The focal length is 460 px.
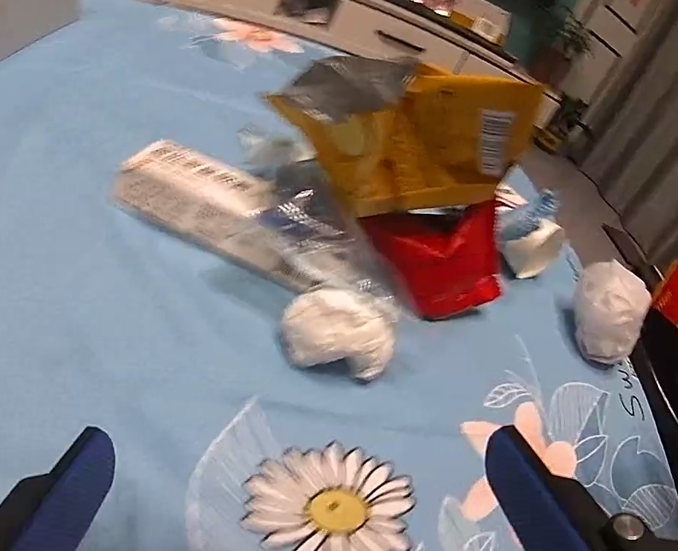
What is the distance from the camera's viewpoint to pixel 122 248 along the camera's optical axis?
209mm

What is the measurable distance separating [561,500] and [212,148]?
29.0cm

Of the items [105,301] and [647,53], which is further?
[647,53]

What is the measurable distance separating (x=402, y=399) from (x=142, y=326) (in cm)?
12.7

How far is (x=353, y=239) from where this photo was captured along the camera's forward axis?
219 millimetres

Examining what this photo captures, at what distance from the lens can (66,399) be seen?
0.482ft

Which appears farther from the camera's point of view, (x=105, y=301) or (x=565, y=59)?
(x=565, y=59)

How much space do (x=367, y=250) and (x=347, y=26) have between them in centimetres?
180.7

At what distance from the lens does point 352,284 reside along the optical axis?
0.21 m

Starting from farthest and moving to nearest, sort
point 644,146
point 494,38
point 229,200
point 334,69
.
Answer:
point 644,146 > point 494,38 > point 229,200 > point 334,69

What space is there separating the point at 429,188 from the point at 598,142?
2.82 metres

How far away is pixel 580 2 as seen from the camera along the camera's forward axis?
6.193 feet

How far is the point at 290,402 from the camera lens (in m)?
0.19

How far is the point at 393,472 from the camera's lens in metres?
0.19

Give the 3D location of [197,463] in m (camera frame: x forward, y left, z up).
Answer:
(0.154, 0.052, -0.070)

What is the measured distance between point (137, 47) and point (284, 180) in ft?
0.91

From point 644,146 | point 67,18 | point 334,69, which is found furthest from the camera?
point 644,146

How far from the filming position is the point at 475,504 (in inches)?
7.51

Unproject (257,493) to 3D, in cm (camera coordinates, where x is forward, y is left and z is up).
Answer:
(15.6, 3.0, -8.2)

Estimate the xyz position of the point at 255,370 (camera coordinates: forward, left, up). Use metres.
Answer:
(0.194, 0.036, -0.042)

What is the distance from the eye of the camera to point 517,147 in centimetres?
21.4

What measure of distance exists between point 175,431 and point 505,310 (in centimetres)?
23.7

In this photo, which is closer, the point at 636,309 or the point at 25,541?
the point at 25,541
